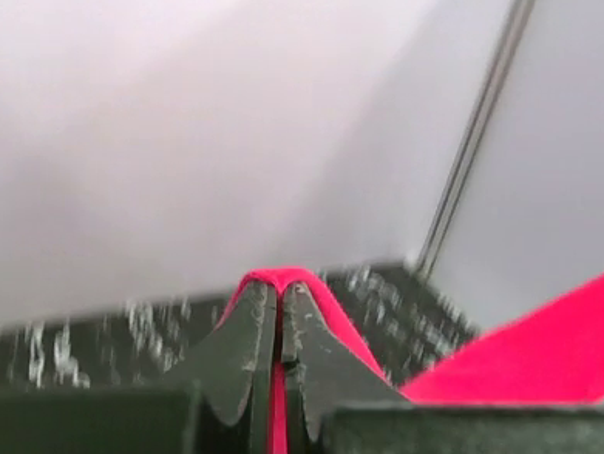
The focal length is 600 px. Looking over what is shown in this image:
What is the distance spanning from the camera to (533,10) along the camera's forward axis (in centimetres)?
104.8

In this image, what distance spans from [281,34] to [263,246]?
0.395 meters

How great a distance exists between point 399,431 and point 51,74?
0.810 m

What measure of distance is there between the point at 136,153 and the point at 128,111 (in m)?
0.069

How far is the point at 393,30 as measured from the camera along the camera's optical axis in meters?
0.973

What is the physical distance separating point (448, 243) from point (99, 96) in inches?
31.21

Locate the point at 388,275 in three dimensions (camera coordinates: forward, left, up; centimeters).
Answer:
(126.8, -18.0, -10.1)

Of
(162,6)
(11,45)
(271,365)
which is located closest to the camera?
(271,365)

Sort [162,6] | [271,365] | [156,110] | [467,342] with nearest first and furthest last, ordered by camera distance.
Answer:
[271,365] < [162,6] < [156,110] < [467,342]

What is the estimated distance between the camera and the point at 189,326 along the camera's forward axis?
40.18 inches

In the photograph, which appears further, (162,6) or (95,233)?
(95,233)

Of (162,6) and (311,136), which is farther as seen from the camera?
(311,136)

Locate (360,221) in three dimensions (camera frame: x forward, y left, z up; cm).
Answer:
(120.5, -11.6, 1.1)

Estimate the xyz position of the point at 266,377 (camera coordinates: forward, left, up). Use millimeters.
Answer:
(87, 5, -22)

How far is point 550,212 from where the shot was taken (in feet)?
3.510

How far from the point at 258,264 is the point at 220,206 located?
173 mm

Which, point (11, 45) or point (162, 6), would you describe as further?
point (162, 6)

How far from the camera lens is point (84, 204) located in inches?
34.51

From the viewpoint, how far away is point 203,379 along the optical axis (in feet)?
0.274

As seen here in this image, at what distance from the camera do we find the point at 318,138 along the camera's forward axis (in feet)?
3.371

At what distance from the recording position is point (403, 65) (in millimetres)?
1027

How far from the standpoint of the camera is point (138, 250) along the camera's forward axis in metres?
0.974

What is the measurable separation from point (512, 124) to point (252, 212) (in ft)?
1.666
